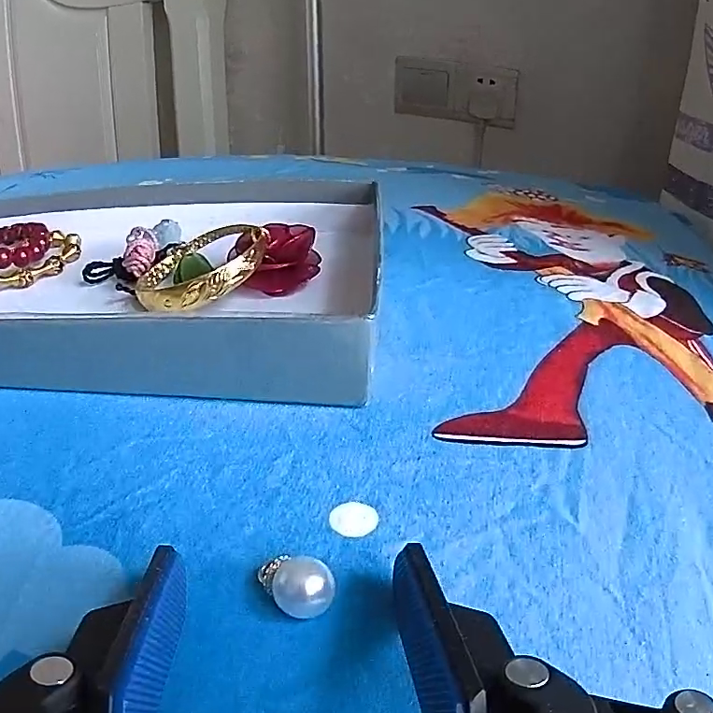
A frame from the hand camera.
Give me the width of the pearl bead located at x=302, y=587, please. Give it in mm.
~15 mm
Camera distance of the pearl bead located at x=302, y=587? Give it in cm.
~12.0 cm
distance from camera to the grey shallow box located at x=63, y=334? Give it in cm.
~18.3 cm
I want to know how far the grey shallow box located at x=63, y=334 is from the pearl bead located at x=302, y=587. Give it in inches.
~4.7 in
